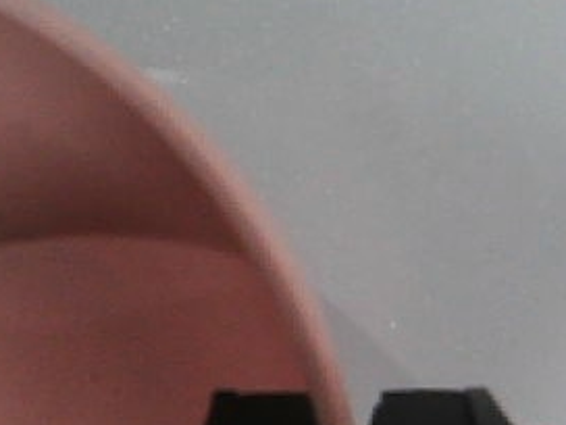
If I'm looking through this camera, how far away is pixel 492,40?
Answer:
176 millimeters
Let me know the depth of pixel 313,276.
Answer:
181 millimeters
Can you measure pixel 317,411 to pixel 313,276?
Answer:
74 millimeters
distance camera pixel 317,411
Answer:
108 millimeters
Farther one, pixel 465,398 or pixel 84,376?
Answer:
Pixel 84,376
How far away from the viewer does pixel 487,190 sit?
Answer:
177 millimeters
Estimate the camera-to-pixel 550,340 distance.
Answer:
176 millimeters
